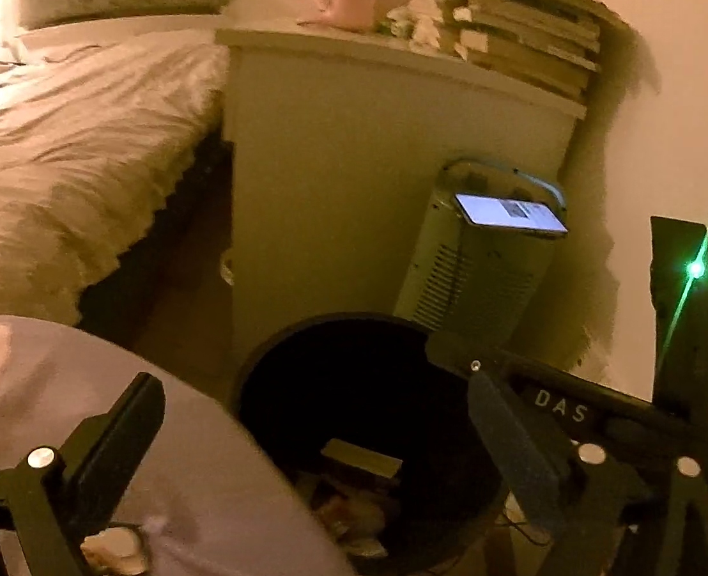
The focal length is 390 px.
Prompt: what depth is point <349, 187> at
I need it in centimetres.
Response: 61.6 centimetres.

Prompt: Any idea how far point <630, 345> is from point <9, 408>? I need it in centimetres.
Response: 70.3 centimetres.

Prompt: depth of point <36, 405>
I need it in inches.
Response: 7.8 inches.

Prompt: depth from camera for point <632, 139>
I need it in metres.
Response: 0.465 metres.

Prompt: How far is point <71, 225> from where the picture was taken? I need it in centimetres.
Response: 52.4 centimetres.

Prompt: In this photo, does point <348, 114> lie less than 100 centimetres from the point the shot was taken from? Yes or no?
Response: Yes.

